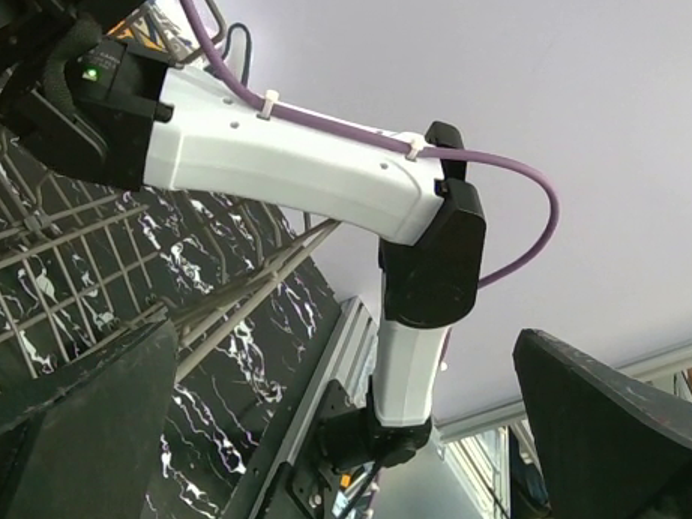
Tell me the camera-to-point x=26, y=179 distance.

About 49.6 cm from the camera.

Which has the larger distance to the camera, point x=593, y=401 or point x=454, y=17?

point x=454, y=17

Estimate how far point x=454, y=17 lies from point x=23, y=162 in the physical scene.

Close to 54.6 cm.

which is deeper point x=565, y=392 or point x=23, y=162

Probably point x=23, y=162.

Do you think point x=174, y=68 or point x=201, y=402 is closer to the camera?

That would be point x=174, y=68.

